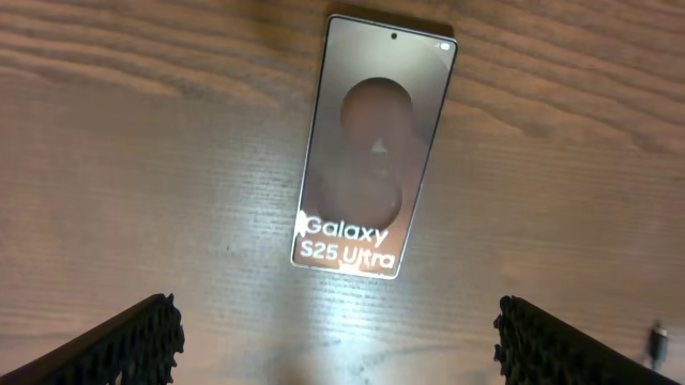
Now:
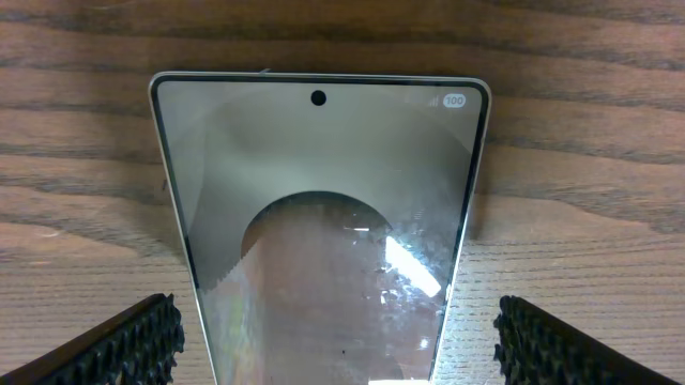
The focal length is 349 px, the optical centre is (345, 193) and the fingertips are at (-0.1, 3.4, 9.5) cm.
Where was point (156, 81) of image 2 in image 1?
[331, 17]
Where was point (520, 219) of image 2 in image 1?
[464, 117]
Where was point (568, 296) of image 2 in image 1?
[486, 168]
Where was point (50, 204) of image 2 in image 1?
[251, 71]
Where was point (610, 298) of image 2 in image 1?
[506, 173]
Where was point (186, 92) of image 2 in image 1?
[343, 24]
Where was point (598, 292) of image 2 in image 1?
[500, 168]
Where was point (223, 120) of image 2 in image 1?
[353, 39]
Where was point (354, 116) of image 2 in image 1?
[406, 46]
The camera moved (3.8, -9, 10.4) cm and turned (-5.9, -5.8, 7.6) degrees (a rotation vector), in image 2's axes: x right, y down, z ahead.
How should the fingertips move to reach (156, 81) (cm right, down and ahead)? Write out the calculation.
Same point in image 1: (331, 17)
Lens distortion: small
Without the rotation = (331, 17) rotated by (5.9, 5.8, -7.6) degrees = (340, -29)
Parallax in x = 340 − 156 = 184 px
Pixels from centre = 340 − 345 = -5 px
Depth = (focal length × move right − pixels from centre × move ahead) ÷ parallax = (349 × 3.8 − (-5) × 10.4) ÷ 184 = (1326.2 − (-52)) ÷ 184 = 1378.2 ÷ 184 = 7.5 cm
Right of the camera = (x − centre x) × depth ÷ focal length = (156 − 345) × 7.5 ÷ 349 = -4.1 cm
Down from the camera = (y − centre y) × depth ÷ focal length = (81 − 193) × 7.5 ÷ 349 = -2.4 cm
From the fingertips = (right, down, depth) − fingertips = (-4.1, -2.4, 7.5) − (-0.1, 3.4, 9.5) = (-4.0, -5.8, -2.0) cm
Is that point where the fingertips would close? no
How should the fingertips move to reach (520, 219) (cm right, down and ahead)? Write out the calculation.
Same point in image 1: (464, 117)
Lens distortion: small
Without the rotation = (464, 117) rotated by (5.9, 5.8, -7.6) degrees = (495, 56)
Parallax in y = 56 − 219 = -163 px
Pixels from centre = 56 − 193 = -137 px
Depth = (focal length × move down − pixels from centre × move ahead) ÷ parallax = (349 × (-9) − (-137) × 10.4) ÷ (-163) = (-3141 − (-1424.8)) ÷ (-163) = -1716.2 ÷ (-163) = 10.5 cm
Right of the camera = (x − centre x) × depth ÷ focal length = (520 − 345) × 10.5 ÷ 349 = 5.3 cm
Down from the camera = (y − centre y) × depth ÷ focal length = (219 − 193) × 10.5 ÷ 349 = 0.8 cm
From the fingertips = (right, down, depth) − fingertips = (5.3, 0.8, 10.5) − (-0.1, 3.4, 9.5) = (5.4, -2.6, 1.0) cm
Is that point where the fingertips would close? no
